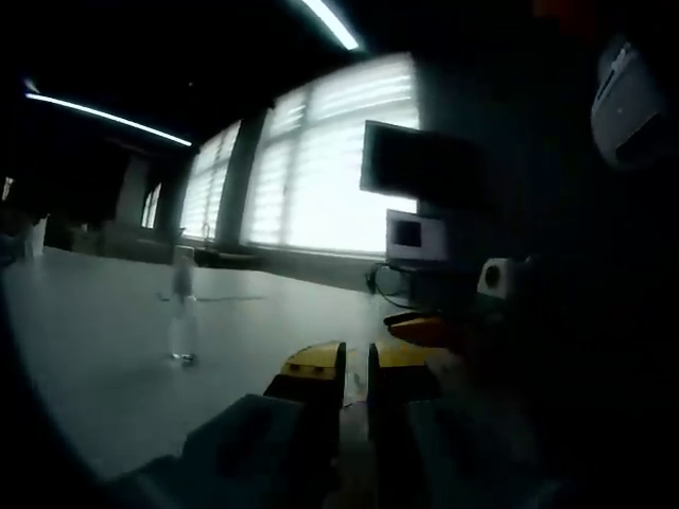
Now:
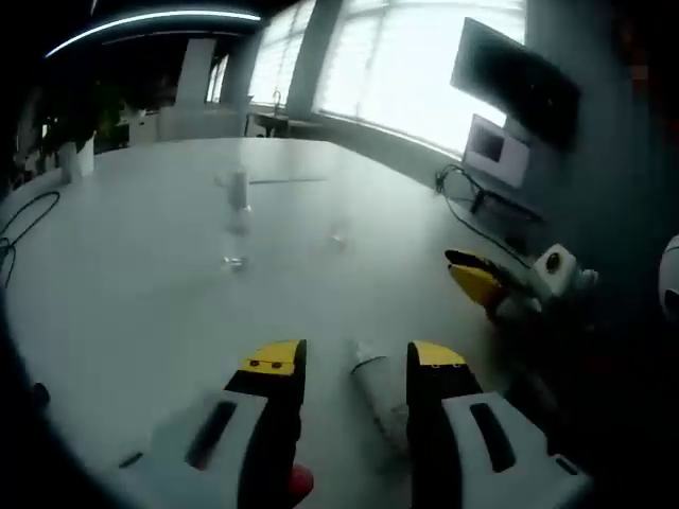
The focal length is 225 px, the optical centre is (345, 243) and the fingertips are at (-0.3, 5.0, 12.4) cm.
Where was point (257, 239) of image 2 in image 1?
[203, 341]
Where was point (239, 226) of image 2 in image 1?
[185, 314]
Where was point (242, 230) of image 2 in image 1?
[189, 322]
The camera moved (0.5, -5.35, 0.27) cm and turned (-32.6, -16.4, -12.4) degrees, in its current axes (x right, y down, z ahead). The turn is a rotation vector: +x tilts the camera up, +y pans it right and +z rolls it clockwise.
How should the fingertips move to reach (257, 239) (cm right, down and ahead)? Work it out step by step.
Same point in image 1: (203, 341)
Lens distortion: too large to triangulate
Depth by eye ≈ 29.1 cm
Right of the camera ≈ -12.2 cm
Down from the camera ≈ -0.6 cm
From the fingertips = (right, down, depth) − fingertips = (-12.2, -0.6, 29.1) − (-0.3, 5.0, 12.4) = (-11.9, -5.6, 16.7) cm
Between the fingers? no
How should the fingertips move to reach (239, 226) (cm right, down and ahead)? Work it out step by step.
Same point in image 1: (185, 314)
Lens distortion: too large to triangulate
Depth by eye ≈ 21.3 cm
Right of the camera ≈ -11.0 cm
Down from the camera ≈ -1.7 cm
From the fingertips = (right, down, depth) − fingertips = (-11.0, -1.7, 21.3) − (-0.3, 5.0, 12.4) = (-10.7, -6.7, 8.9) cm
Between the fingers? no
